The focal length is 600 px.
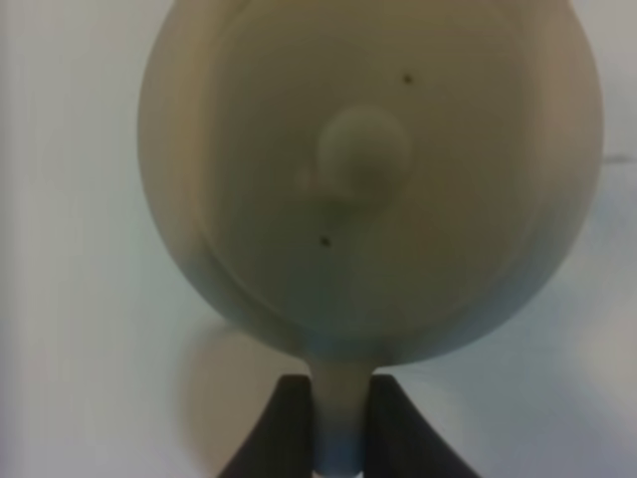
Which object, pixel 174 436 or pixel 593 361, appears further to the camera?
pixel 174 436

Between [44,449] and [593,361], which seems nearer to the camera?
[593,361]

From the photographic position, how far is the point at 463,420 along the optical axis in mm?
304

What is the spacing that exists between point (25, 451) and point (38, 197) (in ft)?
0.559

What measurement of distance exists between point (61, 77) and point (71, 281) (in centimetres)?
12.7

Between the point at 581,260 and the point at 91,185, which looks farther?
the point at 91,185

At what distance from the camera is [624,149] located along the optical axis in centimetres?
23.2

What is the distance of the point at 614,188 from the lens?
9.28 inches

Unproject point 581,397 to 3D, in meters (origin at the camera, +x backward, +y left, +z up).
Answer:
(-0.270, -0.117, -0.071)

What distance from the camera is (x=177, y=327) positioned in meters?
0.361

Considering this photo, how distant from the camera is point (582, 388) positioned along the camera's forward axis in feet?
0.881

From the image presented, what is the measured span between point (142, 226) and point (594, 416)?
25.5 cm

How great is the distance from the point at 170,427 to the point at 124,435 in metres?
0.046

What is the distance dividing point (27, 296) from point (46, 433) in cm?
10.7

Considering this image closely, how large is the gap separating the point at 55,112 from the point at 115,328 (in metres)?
0.138

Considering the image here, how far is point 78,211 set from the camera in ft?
1.230

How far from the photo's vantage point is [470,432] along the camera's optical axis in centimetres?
30.4

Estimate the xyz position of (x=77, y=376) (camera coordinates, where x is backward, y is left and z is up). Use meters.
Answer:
(-0.420, 0.165, -0.097)

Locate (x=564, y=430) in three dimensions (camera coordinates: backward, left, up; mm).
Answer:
(-279, -113, -89)

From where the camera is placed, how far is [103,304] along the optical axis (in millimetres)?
385

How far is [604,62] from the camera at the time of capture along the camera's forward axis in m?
0.224
